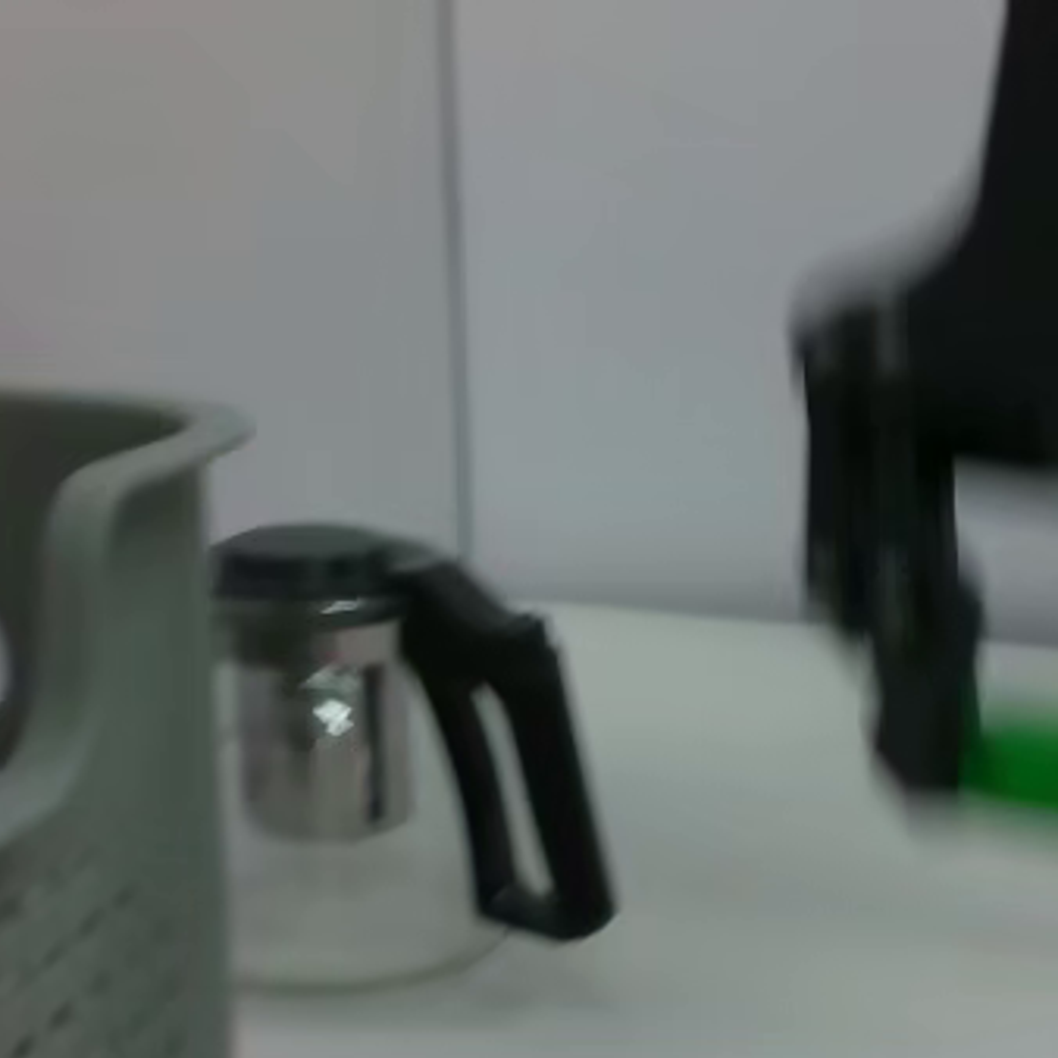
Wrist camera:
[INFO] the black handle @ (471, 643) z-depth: 49.4 centimeters
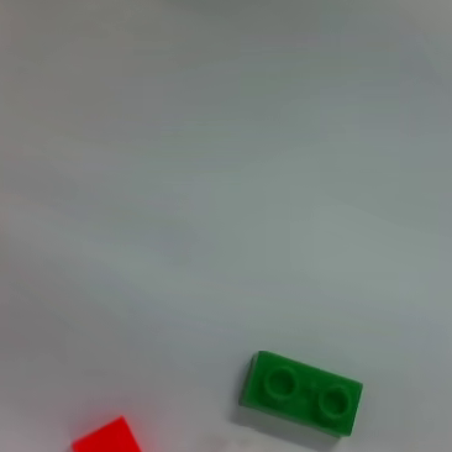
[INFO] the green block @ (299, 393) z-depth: 21.0 centimeters
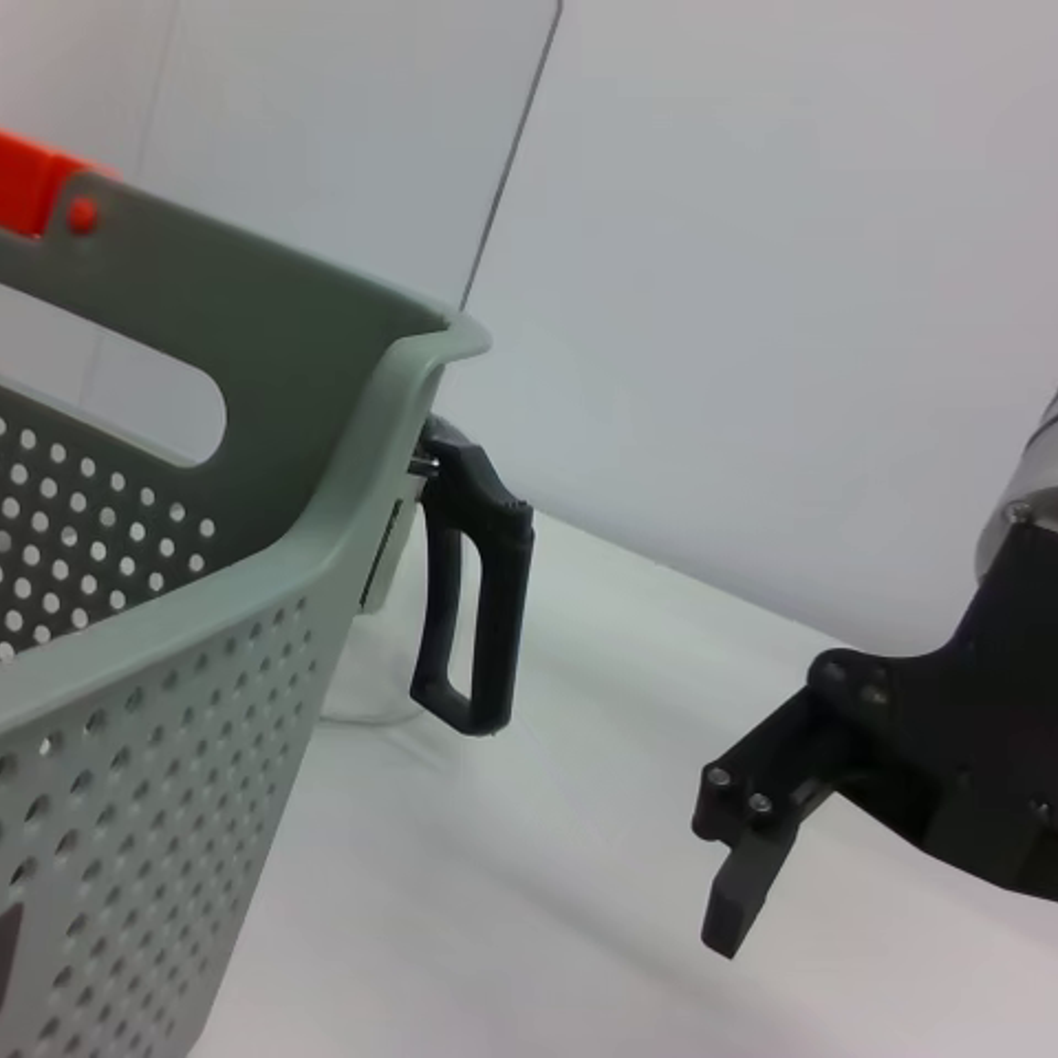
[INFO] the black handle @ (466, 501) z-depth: 48.9 centimeters
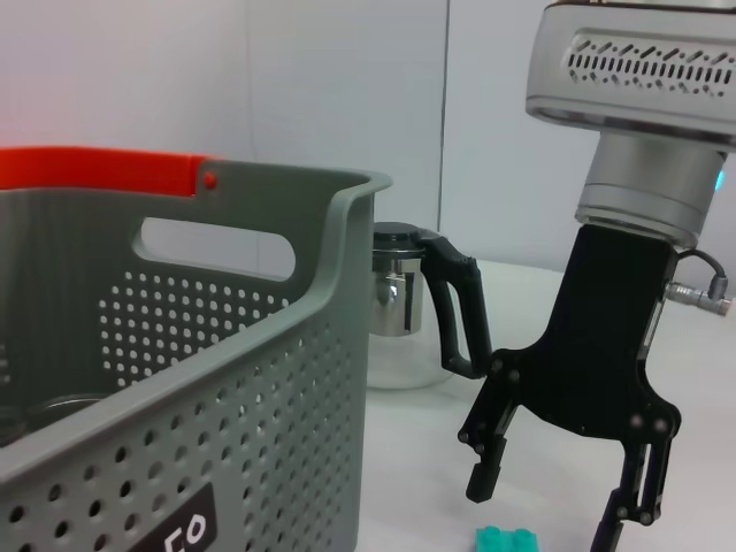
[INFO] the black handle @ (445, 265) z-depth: 50.5 centimeters
